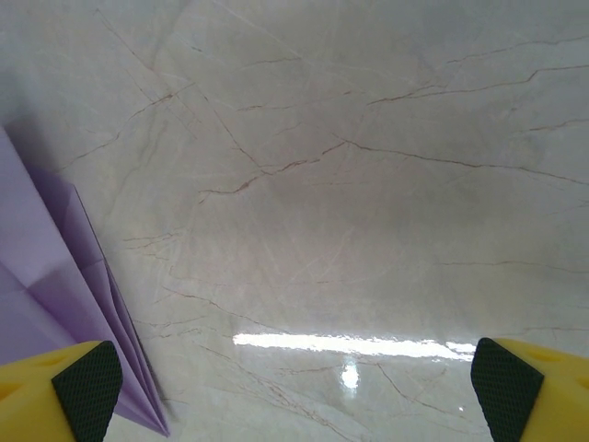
the spot at pixel [560, 269] depth from viewpoint (inches): 4.5
less depth (the spot at pixel [101, 121] vs the spot at pixel [439, 232]): spot at pixel [439, 232]
sensor-to-spot at pixel [358, 288] distance (inches): 5.5
the spot at pixel [523, 45] depth estimate (inches): 4.3
camera-to-spot at pixel [509, 377] distance (inches): 3.1
